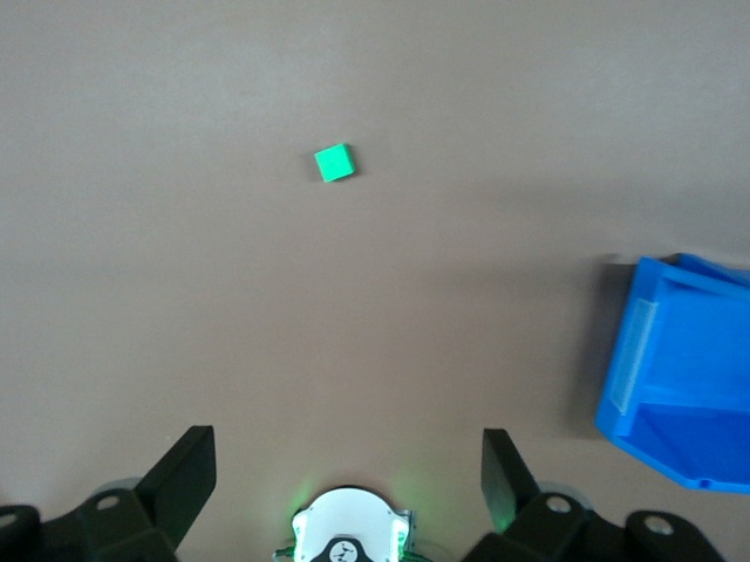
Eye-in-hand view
Prompt: Along the direction of approach, how far does the green cube near (x=334, y=160) lie ahead of the tips, in inches?
Response: 15.0

Prompt: What lateral and vertical jog brings the TCP onto the line toward the green cube near (x=334, y=160), in inches? Positive means right and up.
Response: [-1.6, 6.9]

